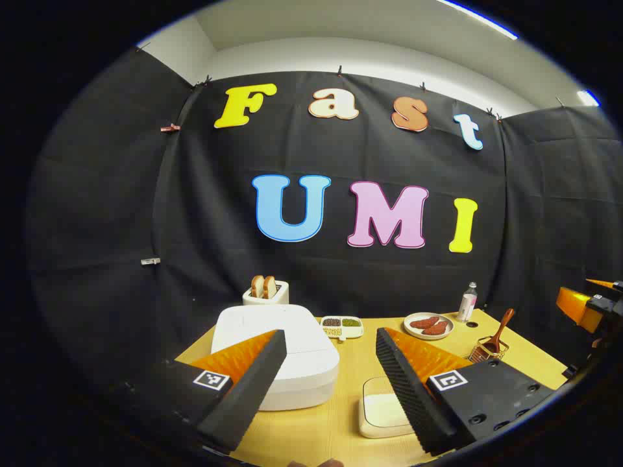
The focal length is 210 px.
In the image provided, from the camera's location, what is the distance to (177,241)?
2.772 feet

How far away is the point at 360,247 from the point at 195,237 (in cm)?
75.1

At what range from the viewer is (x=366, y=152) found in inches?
32.19

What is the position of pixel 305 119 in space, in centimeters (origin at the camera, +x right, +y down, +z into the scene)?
(-3.9, -59.5, 82.4)

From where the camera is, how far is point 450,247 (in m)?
0.79

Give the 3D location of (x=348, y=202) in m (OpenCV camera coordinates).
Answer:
(0.149, -0.148, 0.835)

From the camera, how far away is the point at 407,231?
812mm

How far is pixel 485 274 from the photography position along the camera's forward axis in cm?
76.0

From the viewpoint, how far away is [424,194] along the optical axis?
80.1cm

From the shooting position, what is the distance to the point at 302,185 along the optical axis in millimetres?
847

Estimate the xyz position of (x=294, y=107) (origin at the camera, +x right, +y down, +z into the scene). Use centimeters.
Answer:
(-9.5, -68.0, 82.2)

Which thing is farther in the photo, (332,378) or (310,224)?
(310,224)

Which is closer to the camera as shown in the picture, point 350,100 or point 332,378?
point 332,378

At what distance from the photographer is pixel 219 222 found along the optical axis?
2.804 feet

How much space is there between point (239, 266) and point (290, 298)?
274mm

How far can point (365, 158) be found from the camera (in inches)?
32.25

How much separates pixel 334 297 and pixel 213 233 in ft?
2.02

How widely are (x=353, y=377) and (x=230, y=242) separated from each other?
75.0 centimetres

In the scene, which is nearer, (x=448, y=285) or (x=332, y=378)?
(x=332, y=378)

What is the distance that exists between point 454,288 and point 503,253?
369 millimetres

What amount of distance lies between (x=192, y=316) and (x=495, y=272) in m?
1.61
